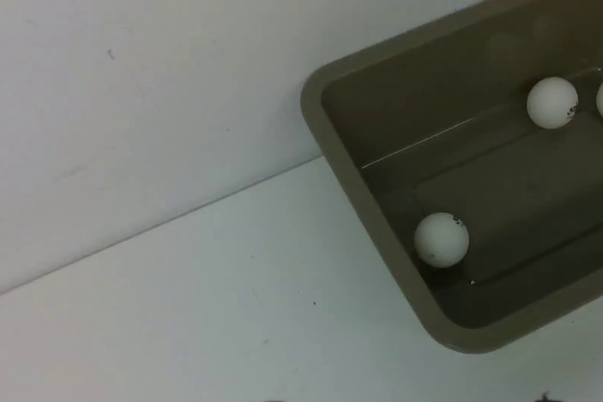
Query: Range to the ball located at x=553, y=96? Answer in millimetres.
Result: It's about 524 millimetres away.
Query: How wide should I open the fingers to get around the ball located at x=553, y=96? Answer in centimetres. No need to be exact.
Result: Maybe 4 centimetres.
